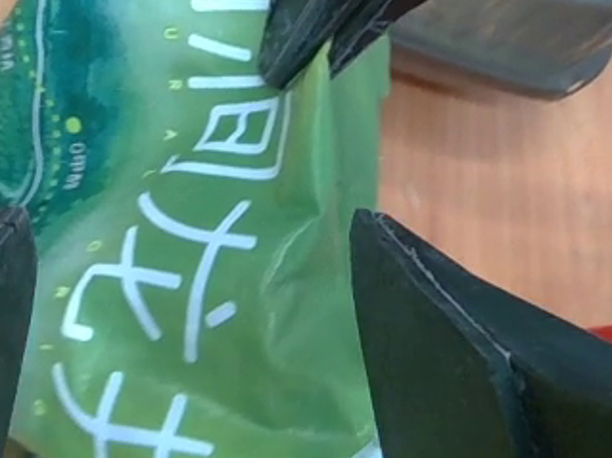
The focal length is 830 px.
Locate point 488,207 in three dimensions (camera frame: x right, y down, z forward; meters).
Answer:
(0.099, -0.013, 0.477)

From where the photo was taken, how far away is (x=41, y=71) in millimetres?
229

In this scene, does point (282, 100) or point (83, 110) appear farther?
point (83, 110)

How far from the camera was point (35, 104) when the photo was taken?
23.3 cm

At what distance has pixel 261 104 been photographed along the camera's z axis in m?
0.21

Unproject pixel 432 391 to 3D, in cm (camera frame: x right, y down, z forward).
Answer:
(1.5, 1.9, 10.4)

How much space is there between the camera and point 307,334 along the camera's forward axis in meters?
0.18

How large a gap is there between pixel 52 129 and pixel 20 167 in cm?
1.8

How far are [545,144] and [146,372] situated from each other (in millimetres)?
380

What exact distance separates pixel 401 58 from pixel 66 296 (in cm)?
24.5

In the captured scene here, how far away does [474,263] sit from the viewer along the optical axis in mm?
467

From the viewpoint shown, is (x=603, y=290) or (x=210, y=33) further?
(x=603, y=290)

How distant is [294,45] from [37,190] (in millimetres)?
96

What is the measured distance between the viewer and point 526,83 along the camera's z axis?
1.324 ft

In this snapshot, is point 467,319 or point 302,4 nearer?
point 467,319

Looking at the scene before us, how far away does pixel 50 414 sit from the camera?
0.18 metres

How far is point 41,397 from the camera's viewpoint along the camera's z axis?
178 mm

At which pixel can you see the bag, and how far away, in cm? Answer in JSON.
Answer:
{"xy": [215, 240], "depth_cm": 18.1}
